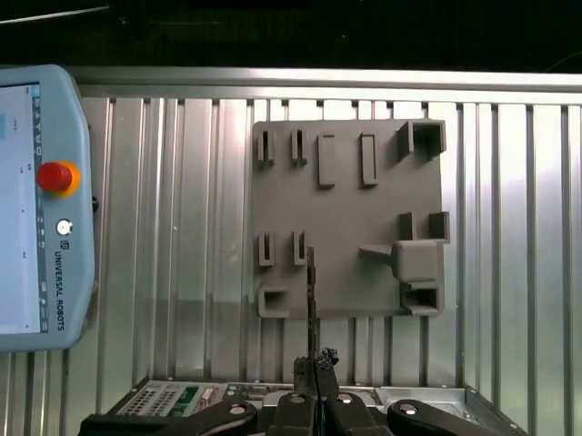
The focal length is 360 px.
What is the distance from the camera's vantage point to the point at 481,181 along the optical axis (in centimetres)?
40.1

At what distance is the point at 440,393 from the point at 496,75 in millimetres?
359

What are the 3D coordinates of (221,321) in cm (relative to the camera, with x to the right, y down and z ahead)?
(-7.5, 10.8, 39.6)

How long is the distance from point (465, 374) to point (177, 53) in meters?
1.226

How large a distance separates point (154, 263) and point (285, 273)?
146mm

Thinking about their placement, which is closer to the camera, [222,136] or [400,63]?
[222,136]

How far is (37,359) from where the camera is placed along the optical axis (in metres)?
0.398

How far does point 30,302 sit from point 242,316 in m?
0.217

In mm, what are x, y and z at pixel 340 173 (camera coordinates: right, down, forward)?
(56, -54, 395)

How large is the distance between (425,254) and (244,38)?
116.6 centimetres

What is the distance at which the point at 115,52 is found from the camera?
1195 millimetres

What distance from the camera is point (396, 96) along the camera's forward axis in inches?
15.96

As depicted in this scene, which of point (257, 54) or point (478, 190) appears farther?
point (257, 54)

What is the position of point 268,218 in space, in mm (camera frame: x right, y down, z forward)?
(-23, -5, 394)

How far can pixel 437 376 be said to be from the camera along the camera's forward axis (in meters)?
0.391

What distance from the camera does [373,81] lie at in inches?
15.97

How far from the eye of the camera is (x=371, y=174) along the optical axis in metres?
0.385

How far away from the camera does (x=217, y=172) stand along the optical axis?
1.322 feet

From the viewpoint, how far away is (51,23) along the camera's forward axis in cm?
110.7

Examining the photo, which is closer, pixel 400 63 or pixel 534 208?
pixel 534 208

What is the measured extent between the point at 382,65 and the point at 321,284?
103.4 centimetres
